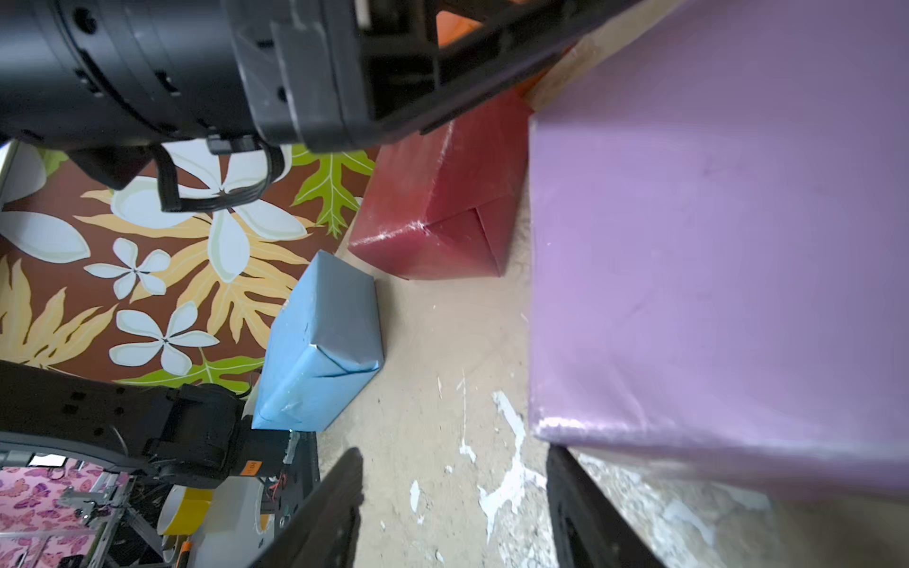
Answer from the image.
Q: From where this photo was taken, how far away is the dark red box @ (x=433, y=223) in mm? Spell it out.
A: two hundred nine millimetres
Q: Horizontally speaking, is the dark red box right of the tool tip?
A: no
Q: on the wrist cam picture how far up or down is the dark red box from where the fingers aim
(Unit: mm) Spell it out.
A: up twenty-seven millimetres
